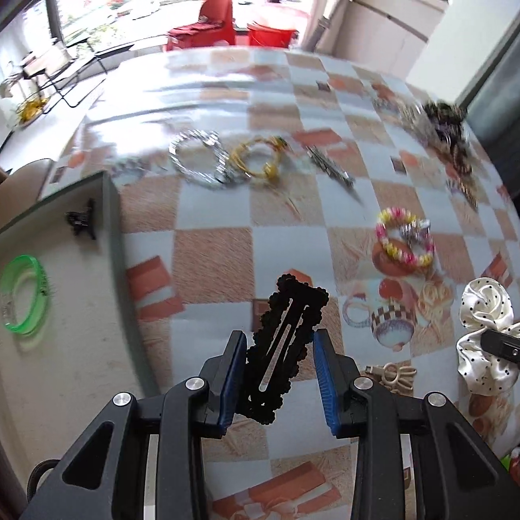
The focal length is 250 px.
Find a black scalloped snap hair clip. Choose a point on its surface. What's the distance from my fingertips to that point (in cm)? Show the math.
Where the fingertips would meet: pixel (279, 337), depth ~ 13.1 cm
Black scalloped snap hair clip: pixel (296, 306), depth ~ 12.3 cm
Ahead = object depth - fingertip depth = 12.3 - 13.1 = -0.8 cm
Right of the fingertips ~ 0.8 cm
Down from the fingertips ~ -1.8 cm
Total distance = sqrt(ahead**2 + right**2 + down**2) = sqrt((-0.8)**2 + 0.8**2 + (-1.8)**2) = 2.1 cm
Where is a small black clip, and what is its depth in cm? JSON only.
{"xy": [80, 223], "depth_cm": 16.4}
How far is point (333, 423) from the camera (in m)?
0.066
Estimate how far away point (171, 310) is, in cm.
17.6
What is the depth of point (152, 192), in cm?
20.5
